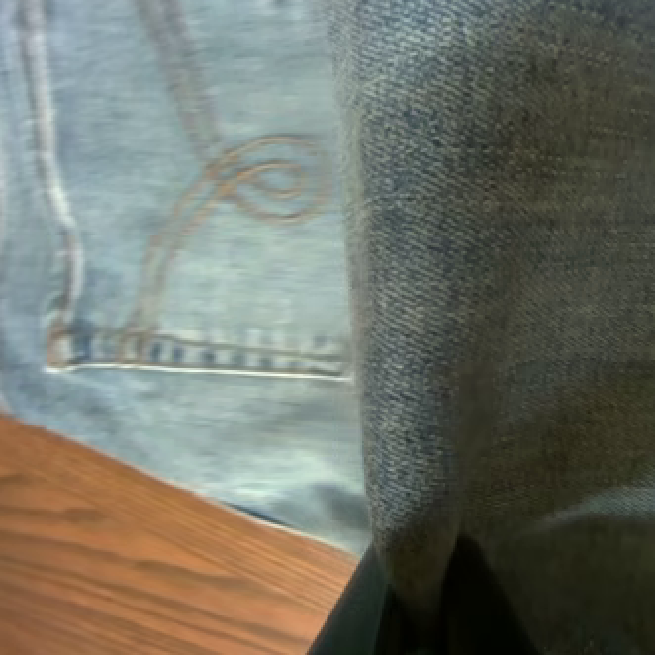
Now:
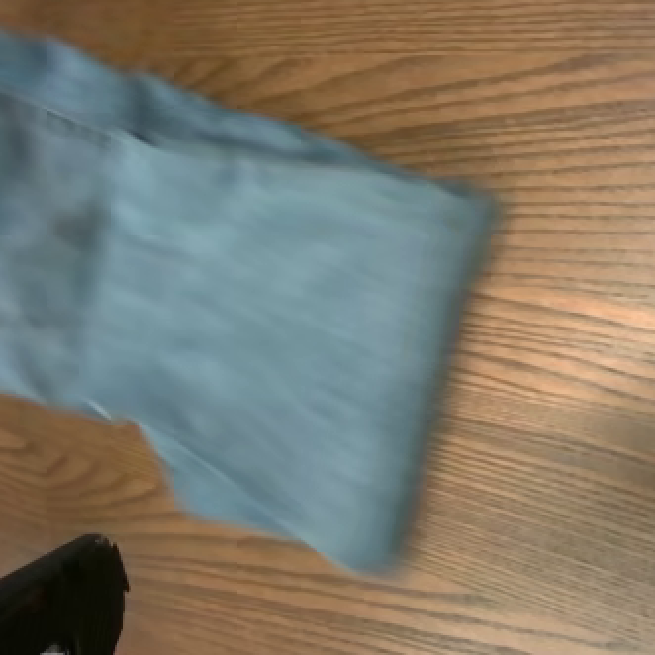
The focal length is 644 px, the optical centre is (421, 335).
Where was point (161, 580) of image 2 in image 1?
[37, 592]
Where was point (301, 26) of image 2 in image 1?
out of view
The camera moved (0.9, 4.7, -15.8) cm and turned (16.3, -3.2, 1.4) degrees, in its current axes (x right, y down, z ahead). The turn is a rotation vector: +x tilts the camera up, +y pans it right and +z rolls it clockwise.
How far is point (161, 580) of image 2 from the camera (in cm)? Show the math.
Same point in image 1: (37, 592)
Lens distortion: small
With the camera's turn undone = (37, 592) rotated by (-16.3, 3.2, -1.4) degrees = (32, 836)
Shift in y = 836 − 580 = 256 px
Pixels from centre = 836 − 335 = 501 px
Depth = (focal length × move down − pixels from centre × move ahead) / shift = (644 × 4.7 − 501 × (-15.8)) / 256 = (3026.8 − (-7915.8)) / 256 = 10942.6 / 256 = 42.7 cm
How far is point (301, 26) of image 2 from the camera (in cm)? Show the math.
Same point in image 1: out of view, so can't triangulate
Depth by eye ≈ 39.0 cm
